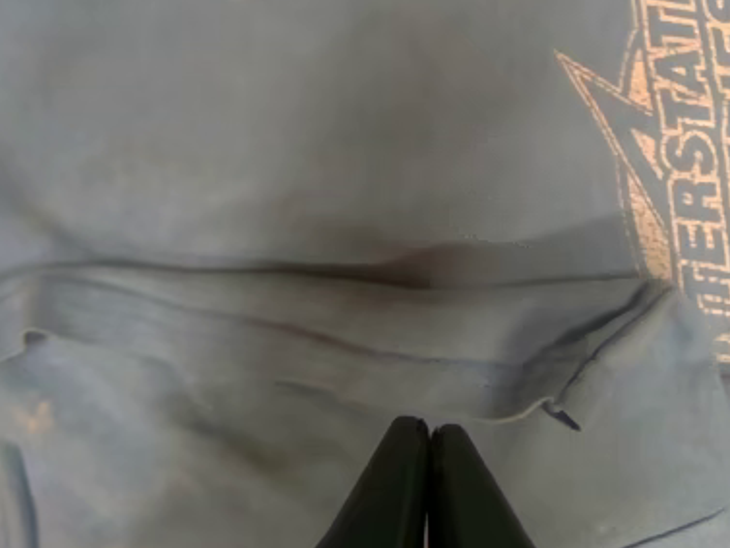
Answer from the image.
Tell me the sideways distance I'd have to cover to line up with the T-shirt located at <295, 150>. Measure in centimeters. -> left: 3.7
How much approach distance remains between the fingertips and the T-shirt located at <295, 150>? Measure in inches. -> 3.6
